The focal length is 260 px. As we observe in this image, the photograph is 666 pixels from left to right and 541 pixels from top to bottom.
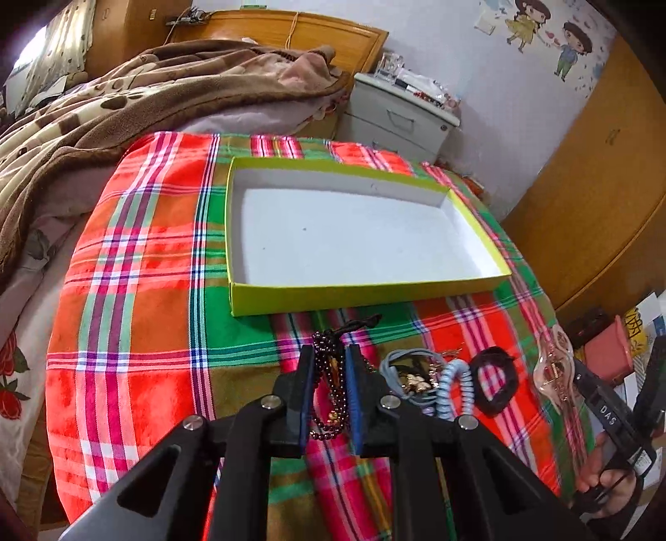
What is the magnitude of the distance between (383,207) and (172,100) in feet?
1.442

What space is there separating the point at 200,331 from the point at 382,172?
24.6 cm

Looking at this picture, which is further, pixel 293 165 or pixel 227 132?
pixel 227 132

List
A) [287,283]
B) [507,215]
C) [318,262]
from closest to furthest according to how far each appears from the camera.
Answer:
[287,283] < [318,262] < [507,215]

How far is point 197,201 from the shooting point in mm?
201

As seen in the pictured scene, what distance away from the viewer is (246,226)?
0.201 m

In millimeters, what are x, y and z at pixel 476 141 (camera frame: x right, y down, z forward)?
(770, -758, 1020)

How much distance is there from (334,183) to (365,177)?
0.037 metres

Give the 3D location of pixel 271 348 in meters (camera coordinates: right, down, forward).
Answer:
(-0.035, 0.038, 0.150)

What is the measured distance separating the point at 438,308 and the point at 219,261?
18.7cm

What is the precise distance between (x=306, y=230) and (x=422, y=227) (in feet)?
0.475

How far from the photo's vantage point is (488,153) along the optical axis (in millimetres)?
1033

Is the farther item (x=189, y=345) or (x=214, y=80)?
(x=214, y=80)

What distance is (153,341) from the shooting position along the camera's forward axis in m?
0.126

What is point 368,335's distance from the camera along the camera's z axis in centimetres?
17.7

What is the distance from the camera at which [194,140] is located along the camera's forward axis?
0.828 ft

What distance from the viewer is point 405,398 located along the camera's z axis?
0.456 ft

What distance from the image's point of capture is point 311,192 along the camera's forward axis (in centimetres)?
25.3

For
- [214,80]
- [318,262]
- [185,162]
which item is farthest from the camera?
[214,80]

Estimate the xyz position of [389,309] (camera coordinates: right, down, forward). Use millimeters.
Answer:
(48, 18, 197)

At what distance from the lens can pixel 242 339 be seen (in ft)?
0.484

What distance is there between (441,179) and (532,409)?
1.274 ft

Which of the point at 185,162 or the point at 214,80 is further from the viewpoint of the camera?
the point at 214,80
